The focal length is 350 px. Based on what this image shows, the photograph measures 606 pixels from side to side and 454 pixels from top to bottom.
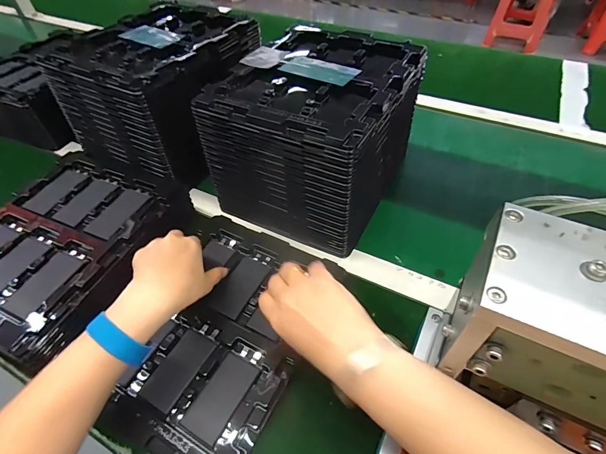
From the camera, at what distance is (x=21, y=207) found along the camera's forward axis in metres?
0.49

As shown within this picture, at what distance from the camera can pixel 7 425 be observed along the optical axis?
0.910 feet

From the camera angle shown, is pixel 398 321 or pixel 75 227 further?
pixel 75 227

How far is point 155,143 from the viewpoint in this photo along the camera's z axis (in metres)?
0.51

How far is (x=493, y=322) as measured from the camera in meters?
0.18

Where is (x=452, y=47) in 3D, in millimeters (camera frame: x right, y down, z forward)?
(373, -450, 886)

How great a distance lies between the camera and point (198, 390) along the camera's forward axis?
0.38 m

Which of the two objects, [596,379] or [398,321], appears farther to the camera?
[398,321]

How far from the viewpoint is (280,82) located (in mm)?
461

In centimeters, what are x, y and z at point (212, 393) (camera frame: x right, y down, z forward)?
(-9.5, 17.3, 36.9)

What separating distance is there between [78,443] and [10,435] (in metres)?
0.05

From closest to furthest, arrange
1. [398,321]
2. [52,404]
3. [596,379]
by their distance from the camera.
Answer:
1. [596,379]
2. [52,404]
3. [398,321]

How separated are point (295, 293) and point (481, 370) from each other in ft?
0.48

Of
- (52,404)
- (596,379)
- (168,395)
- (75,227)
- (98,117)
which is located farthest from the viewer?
(98,117)

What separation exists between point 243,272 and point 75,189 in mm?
281

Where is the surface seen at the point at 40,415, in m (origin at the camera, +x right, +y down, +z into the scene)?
(-0.209, 0.151, 0.283)

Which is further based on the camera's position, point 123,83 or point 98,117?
point 98,117

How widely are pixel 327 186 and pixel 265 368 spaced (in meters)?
0.21

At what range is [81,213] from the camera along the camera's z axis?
18.84 inches

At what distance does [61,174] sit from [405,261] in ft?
1.70

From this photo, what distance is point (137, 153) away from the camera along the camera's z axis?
552 mm

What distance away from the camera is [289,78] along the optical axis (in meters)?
0.46

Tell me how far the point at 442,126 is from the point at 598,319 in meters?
0.57
